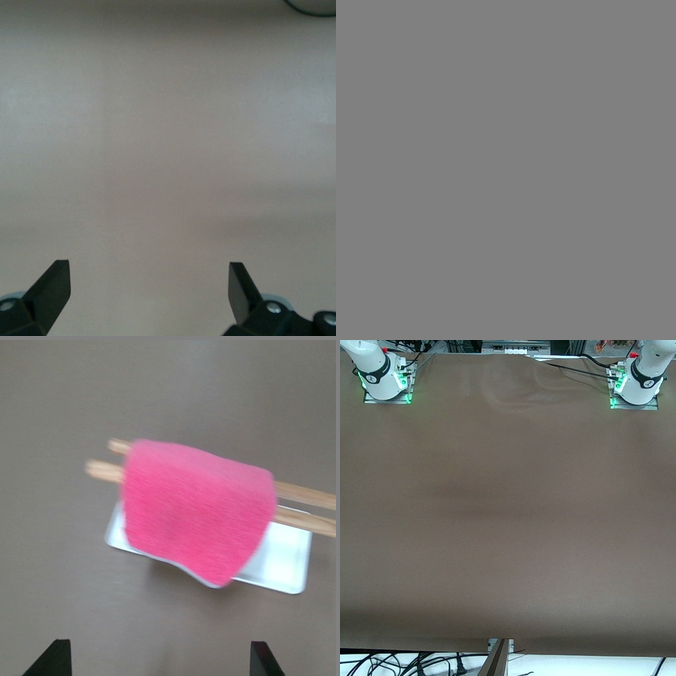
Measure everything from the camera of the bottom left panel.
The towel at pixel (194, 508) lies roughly 0.110 m from the fingertips.
